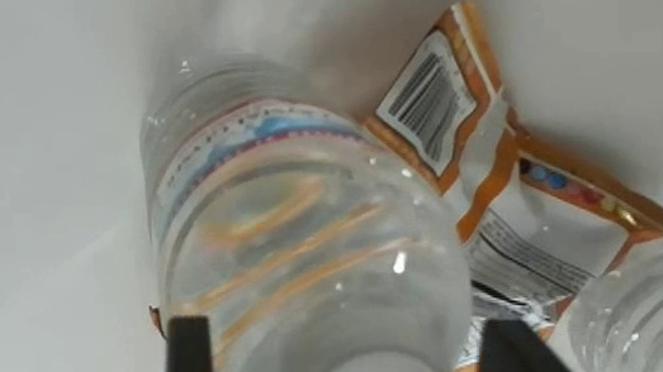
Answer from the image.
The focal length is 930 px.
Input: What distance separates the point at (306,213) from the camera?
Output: about 17.2 centimeters
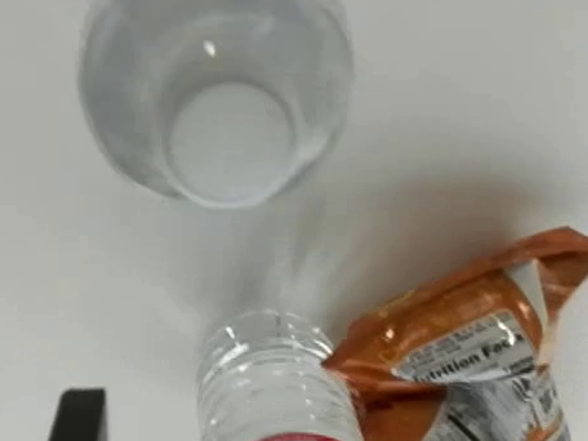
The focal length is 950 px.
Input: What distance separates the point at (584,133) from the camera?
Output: about 39.7 centimeters
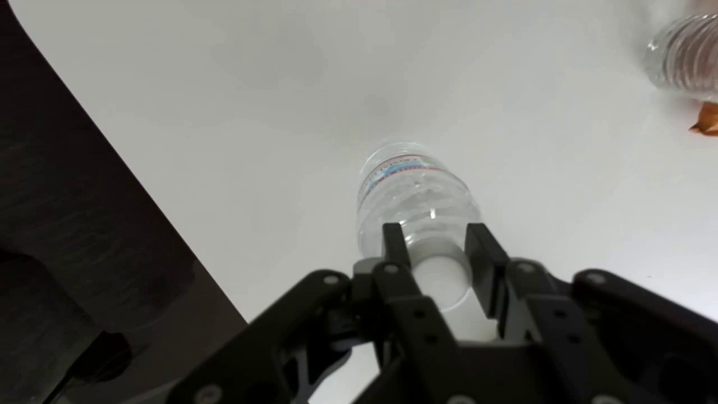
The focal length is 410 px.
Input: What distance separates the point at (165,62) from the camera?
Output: about 35.9 centimeters
